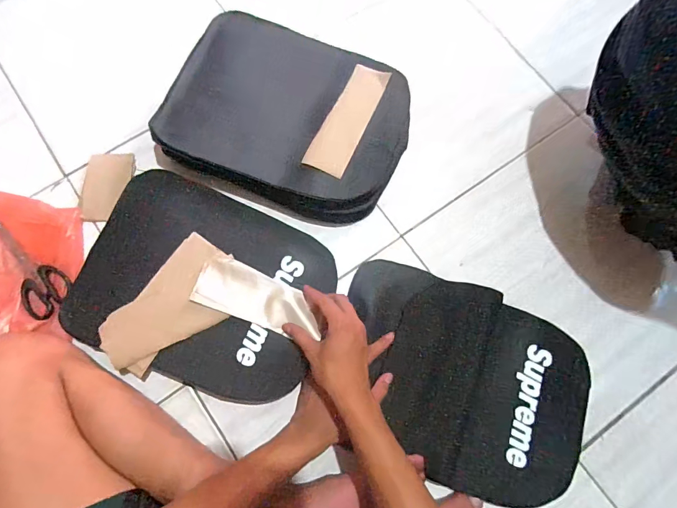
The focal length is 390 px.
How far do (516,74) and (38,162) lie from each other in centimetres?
81.5

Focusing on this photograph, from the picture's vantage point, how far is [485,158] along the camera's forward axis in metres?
0.67

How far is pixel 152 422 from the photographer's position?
1.492ft

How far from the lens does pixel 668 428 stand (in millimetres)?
588

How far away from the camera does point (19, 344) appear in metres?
0.44

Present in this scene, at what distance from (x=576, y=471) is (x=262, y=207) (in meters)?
0.59

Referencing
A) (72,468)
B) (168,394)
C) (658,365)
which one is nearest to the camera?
(72,468)

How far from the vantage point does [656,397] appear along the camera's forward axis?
60.3 cm

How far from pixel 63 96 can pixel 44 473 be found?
60.9 cm

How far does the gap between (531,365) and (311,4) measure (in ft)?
2.52

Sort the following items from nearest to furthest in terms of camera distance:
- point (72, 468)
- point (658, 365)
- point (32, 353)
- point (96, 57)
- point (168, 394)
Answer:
point (72, 468)
point (32, 353)
point (168, 394)
point (658, 365)
point (96, 57)

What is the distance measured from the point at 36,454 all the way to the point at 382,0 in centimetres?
92.8

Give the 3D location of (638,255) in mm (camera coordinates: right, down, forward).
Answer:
(421, 3, 597)

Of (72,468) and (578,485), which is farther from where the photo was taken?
(578,485)

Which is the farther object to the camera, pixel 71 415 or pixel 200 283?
pixel 200 283

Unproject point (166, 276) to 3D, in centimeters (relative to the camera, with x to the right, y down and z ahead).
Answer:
(-24.3, 3.2, 52.2)

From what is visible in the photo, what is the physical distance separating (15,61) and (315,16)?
54.4 cm

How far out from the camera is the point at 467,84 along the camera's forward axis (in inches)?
26.70

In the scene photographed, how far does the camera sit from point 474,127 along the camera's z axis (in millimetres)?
674

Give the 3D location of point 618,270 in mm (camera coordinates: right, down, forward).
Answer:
(419, 26, 633)

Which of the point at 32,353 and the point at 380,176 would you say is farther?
the point at 380,176

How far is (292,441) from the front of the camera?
465 millimetres

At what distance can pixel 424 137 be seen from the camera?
677 mm
